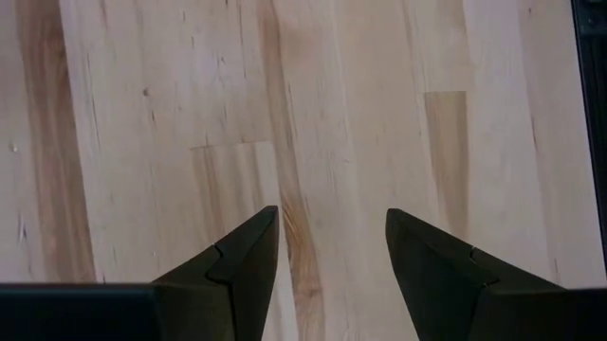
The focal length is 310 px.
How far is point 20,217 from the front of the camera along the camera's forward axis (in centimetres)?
13.0

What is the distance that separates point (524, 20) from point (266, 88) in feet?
0.610

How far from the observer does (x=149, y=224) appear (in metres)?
0.143

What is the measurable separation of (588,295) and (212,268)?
0.062 metres

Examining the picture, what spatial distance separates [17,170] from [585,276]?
1.110ft

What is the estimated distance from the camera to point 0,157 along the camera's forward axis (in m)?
0.129

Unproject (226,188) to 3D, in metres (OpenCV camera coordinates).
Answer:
(-0.039, 0.008, 0.152)

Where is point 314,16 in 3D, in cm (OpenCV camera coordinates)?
(0.5, -8.6, 16.8)

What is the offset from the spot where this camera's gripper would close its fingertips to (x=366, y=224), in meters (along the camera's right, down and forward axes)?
(0.024, 0.010, 0.062)

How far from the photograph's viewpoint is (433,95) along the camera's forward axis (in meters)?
0.186

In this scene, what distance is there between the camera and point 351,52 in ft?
0.567

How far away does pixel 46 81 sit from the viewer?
0.134 meters

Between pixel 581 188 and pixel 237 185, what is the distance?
23.8 cm

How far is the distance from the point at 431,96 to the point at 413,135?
0.028 meters

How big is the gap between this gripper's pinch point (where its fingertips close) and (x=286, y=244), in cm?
5.7

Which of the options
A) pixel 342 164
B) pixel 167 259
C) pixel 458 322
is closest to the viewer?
pixel 458 322

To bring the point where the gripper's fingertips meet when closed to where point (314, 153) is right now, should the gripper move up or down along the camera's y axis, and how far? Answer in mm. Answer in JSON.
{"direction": "up", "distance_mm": 30}

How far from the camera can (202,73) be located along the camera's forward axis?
0.151 m

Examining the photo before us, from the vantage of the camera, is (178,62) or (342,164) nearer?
(178,62)

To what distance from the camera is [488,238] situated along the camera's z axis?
19.3cm

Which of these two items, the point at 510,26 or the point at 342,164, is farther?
the point at 510,26

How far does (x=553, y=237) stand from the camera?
0.207m

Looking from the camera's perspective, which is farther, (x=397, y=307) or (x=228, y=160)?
(x=397, y=307)

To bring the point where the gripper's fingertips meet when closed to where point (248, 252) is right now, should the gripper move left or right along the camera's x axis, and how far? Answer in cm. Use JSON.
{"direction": "left", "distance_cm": 2.3}

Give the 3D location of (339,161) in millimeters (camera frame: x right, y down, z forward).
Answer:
(18, -7, 169)

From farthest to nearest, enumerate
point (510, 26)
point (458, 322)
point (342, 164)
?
point (510, 26)
point (342, 164)
point (458, 322)

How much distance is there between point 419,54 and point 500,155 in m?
0.085
